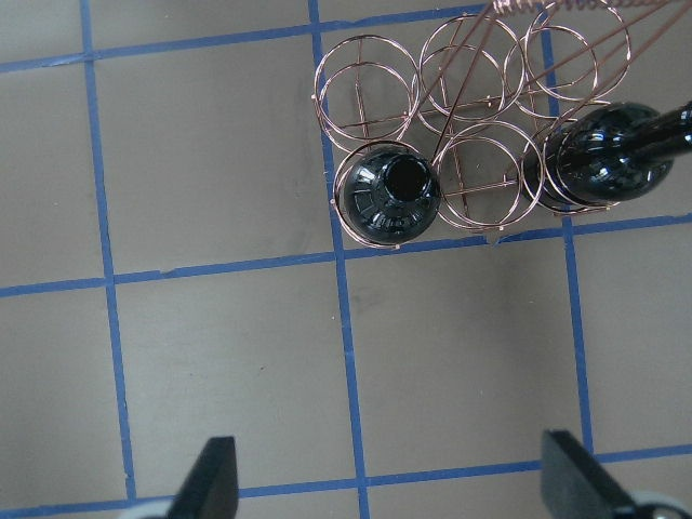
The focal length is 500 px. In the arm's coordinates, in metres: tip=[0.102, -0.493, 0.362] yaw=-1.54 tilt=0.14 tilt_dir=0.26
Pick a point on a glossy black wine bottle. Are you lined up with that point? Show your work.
Glossy black wine bottle: at (613, 156)
Spot straight below the gripper: (373, 330)
Offset right in the image ≈ 0.166 m
Offset up in the image ≈ 0.136 m
Image right, in the arm's axes = (cos(yaw), sin(yaw)) = (cos(-1.54), sin(-1.54)) = (0.031, -1.000)
Image up, in the arm's axes = (-sin(yaw), cos(yaw)) = (1.000, 0.031)
Move = offset right × image right + offset up × image up = 0.166 × (0.031, -1.000) + 0.136 × (1.000, 0.031) = (0.141, -0.162) m
Goal = tip + move = (0.102, -0.493) + (0.141, -0.162) = (0.243, -0.655) m
Distance to move = √(0.141² + (-0.162)²) = 0.215 m
Lined up (within 0.02 m)? 0.215 ≥ 0.02, so no
